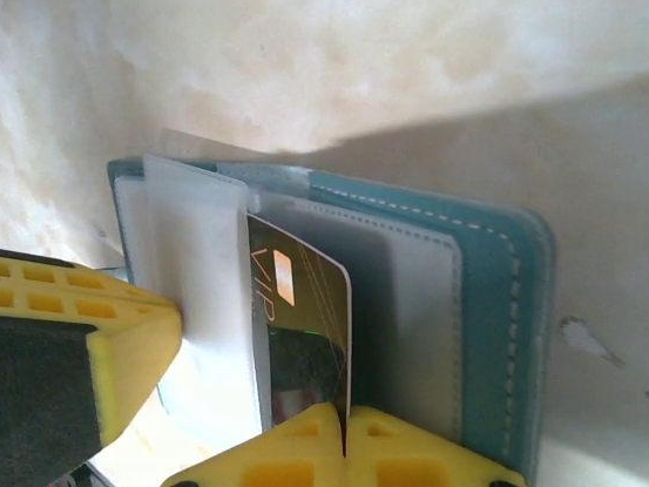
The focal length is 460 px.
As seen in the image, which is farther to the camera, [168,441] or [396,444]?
[168,441]

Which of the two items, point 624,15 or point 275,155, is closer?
point 624,15

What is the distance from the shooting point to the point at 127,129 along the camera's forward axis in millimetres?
159

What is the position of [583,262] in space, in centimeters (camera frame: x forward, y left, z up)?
(7.9, -4.6, -0.3)

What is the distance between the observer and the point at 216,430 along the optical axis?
166 millimetres

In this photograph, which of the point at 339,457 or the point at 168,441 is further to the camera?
the point at 168,441

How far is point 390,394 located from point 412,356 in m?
0.013

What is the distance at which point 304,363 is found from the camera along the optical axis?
110 mm

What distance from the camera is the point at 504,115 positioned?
0.081m

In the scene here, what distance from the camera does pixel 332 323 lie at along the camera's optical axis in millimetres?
97

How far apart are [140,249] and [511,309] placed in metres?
0.127

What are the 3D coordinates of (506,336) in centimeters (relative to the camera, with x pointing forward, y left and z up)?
(8.2, -3.3, -1.7)

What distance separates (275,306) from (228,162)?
0.044 meters

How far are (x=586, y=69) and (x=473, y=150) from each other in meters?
0.022

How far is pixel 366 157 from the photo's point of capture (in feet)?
0.333

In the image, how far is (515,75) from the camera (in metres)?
0.078

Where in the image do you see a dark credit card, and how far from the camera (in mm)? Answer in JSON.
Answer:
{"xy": [304, 322], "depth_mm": 106}

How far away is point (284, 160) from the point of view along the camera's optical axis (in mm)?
117
